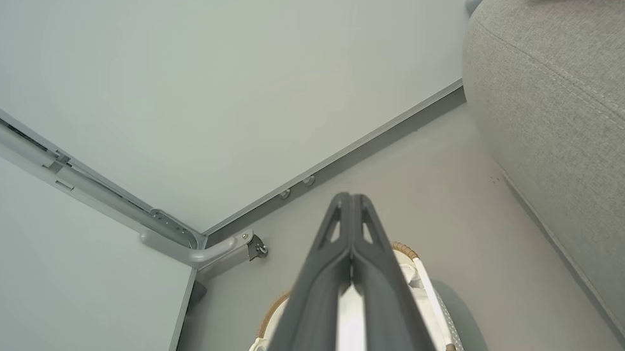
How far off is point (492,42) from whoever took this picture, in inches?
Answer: 12.6 inches.
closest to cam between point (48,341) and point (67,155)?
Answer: Point (48,341).
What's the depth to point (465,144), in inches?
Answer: 26.0 inches.
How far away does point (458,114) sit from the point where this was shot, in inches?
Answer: 28.8 inches.
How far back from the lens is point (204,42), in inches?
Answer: 25.3 inches.
